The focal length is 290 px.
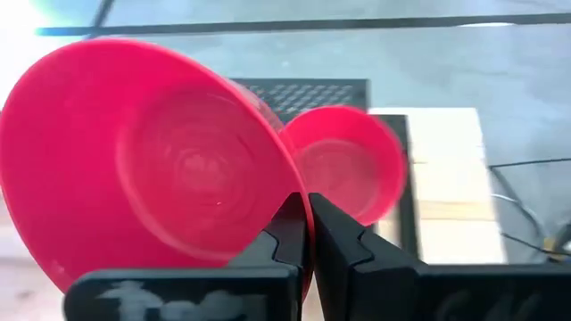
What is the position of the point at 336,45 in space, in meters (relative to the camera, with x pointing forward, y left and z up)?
(1.605, -0.292, 0.639)

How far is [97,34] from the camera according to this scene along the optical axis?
1.827 metres

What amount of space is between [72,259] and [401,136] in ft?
1.353

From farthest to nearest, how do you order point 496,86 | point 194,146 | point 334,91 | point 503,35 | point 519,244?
point 503,35
point 496,86
point 519,244
point 334,91
point 194,146

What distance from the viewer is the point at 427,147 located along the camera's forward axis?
44.2cm

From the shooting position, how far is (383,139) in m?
0.274

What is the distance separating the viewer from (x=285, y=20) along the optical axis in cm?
171.5

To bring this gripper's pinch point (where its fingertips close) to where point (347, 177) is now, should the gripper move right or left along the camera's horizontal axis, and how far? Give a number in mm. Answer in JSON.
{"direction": "right", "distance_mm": 52}

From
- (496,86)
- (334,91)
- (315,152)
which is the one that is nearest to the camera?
(315,152)

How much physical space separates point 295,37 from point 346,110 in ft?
4.986

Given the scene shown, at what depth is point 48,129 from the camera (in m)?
0.126

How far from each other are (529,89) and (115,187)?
5.935 feet

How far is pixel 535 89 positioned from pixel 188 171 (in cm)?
179.8

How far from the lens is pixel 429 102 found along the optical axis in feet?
4.609

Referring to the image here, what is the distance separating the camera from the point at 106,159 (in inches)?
5.67

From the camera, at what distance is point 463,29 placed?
1.568 m

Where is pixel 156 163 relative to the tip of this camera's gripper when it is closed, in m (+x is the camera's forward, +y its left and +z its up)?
(0.041, 0.077, 0.017)

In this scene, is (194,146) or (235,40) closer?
(194,146)

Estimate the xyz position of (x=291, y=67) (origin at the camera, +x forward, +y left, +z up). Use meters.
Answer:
(1.574, -0.039, 0.504)

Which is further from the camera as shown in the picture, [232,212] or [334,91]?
[334,91]

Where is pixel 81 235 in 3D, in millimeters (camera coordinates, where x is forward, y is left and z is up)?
(138, 97, -36)

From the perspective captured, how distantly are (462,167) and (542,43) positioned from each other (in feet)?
5.358

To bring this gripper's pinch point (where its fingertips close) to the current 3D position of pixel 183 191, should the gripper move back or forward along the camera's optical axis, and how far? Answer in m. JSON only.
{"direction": "forward", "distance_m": 0.042}

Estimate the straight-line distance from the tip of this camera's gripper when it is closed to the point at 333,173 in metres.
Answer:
0.186

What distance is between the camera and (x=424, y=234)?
1.295ft

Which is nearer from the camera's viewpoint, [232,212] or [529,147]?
[232,212]

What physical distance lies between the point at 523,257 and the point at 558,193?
32.5 centimetres
